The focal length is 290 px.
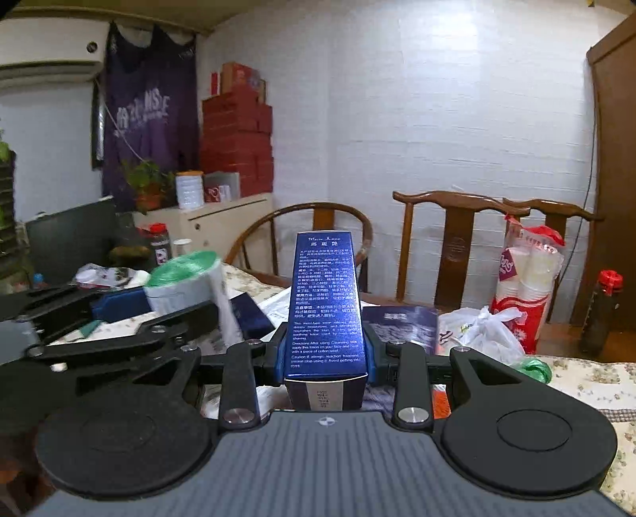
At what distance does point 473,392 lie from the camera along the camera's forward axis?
0.061m

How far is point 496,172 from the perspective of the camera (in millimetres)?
1155

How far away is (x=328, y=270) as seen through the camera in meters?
0.143

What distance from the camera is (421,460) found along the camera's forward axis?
0.043 meters

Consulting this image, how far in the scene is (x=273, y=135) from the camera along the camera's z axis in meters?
1.597

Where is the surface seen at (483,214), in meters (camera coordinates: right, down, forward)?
(0.715, -0.195, 1.232)

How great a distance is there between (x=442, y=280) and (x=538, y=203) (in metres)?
0.521

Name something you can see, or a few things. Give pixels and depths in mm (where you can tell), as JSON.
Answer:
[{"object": "roll", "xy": [187, 282], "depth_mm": 151}, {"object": "long blue box", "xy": [325, 306], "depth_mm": 124}, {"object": "dark bottle", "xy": [600, 314]}, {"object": "floral tablecloth", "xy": [588, 382]}]

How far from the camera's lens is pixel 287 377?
0.099 meters

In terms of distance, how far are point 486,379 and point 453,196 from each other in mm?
990

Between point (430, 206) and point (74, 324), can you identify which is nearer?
point (74, 324)

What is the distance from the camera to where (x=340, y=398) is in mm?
104

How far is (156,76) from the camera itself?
1290 millimetres

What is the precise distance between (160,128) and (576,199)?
7.326 ft

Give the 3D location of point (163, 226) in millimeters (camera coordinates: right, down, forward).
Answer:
(-498, -93, 805)

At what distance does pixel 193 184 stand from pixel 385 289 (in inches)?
42.27

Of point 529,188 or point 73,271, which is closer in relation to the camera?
point 73,271

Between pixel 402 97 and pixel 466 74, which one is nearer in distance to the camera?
pixel 466 74
